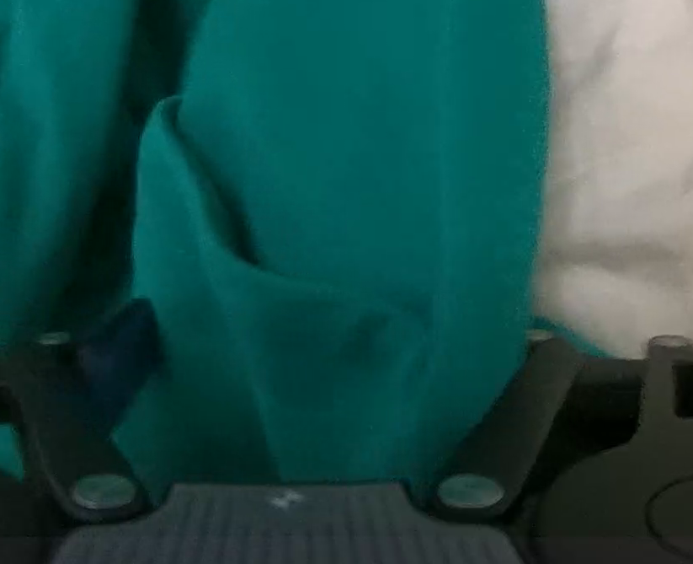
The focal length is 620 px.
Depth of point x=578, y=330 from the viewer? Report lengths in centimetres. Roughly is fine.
16 cm.
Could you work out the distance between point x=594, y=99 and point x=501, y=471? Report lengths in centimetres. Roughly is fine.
13 cm.
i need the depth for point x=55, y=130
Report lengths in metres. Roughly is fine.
0.18 m.
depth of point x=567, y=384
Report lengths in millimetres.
86 mm.
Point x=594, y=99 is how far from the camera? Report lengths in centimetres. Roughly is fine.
17 cm.
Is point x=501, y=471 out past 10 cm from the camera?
No.
